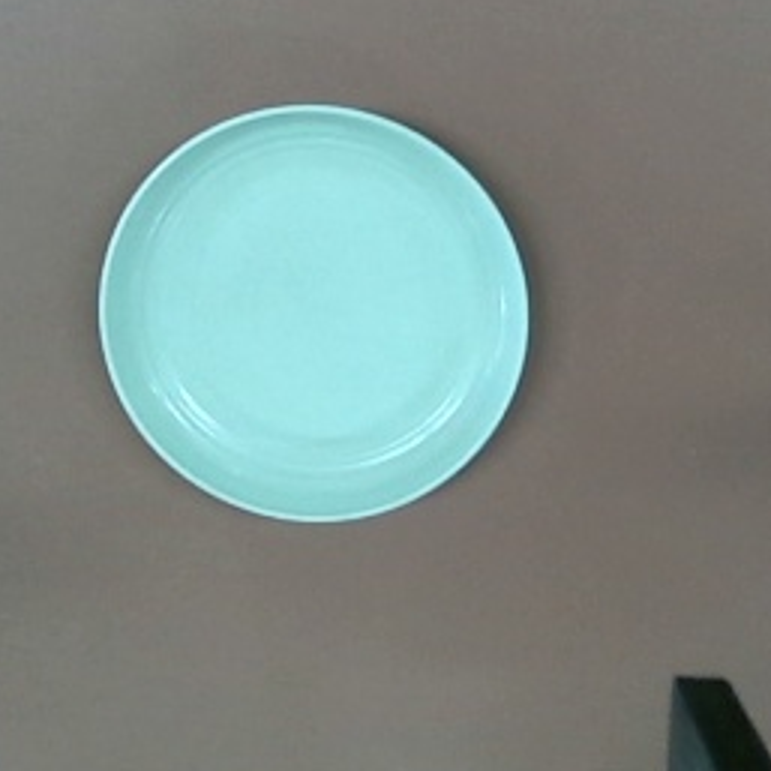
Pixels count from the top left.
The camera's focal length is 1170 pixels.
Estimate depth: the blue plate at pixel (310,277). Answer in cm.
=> 55.5 centimeters.
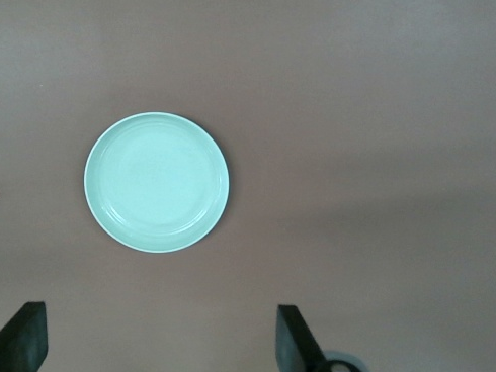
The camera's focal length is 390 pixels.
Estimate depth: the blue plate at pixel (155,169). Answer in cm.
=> 55.4 centimeters.
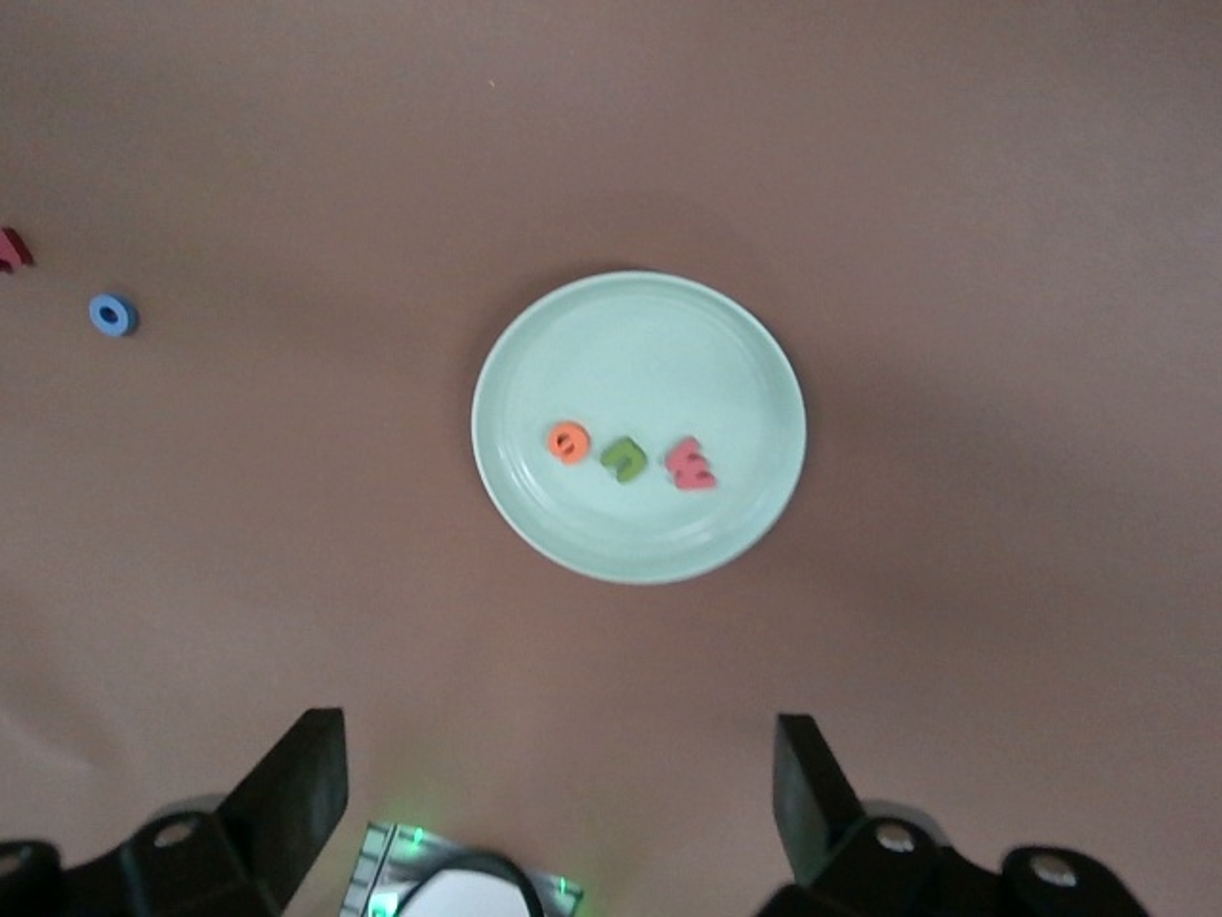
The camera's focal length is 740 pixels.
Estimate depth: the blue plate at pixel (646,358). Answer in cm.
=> 44.2 centimeters.
